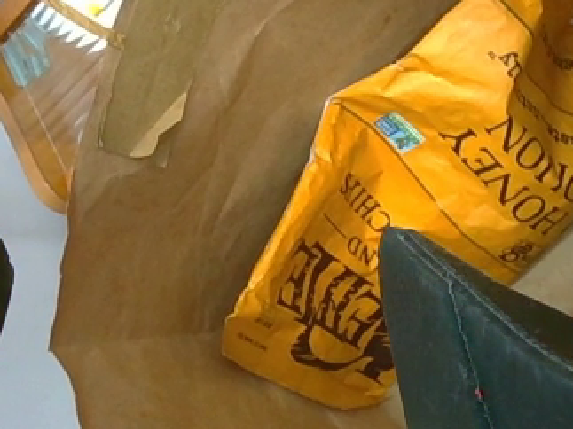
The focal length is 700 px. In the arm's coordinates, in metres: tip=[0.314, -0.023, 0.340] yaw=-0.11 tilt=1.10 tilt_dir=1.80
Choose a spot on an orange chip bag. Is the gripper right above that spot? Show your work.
Orange chip bag: at (481, 140)
Spot straight below the gripper: (478, 243)
Gap right in the image ≈ 0.013 m
Gap up in the image ≈ 0.050 m
Image right, in the arm's axes = (cos(yaw), sin(yaw)) = (cos(-0.11), sin(-0.11)) = (0.994, -0.110)
Image up, in the arm's axes = (-sin(yaw), cos(yaw)) = (0.110, 0.994)
Move = gap right × image right + gap up × image up = 0.013 × (0.994, -0.110) + 0.050 × (0.110, 0.994) = (0.018, 0.048) m
New position = tip + move = (0.314, -0.023) + (0.018, 0.048) = (0.332, 0.025) m
Distance to move = √(0.018² + 0.048²) = 0.051 m
Lined up (within 0.02 m)? 0.051 ≥ 0.02, so no
